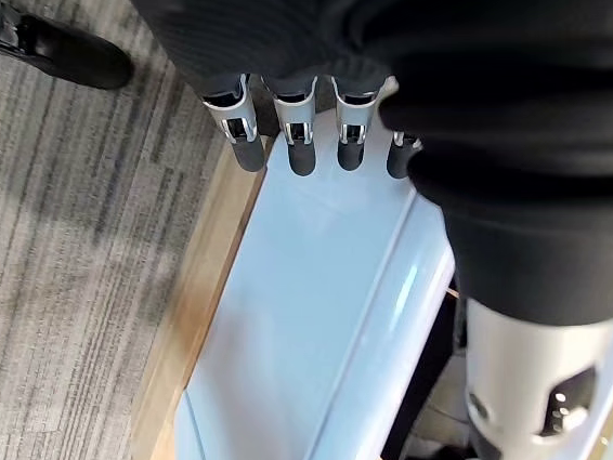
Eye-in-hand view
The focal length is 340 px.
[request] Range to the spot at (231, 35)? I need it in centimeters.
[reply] around 7 cm
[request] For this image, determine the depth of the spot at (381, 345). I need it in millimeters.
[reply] around 144 mm
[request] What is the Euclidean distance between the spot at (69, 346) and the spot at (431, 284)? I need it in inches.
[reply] around 25 in
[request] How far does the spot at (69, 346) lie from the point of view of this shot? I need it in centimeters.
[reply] around 57 cm
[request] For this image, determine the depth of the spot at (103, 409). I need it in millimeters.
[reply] around 610 mm
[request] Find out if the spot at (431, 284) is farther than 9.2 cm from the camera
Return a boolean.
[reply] true
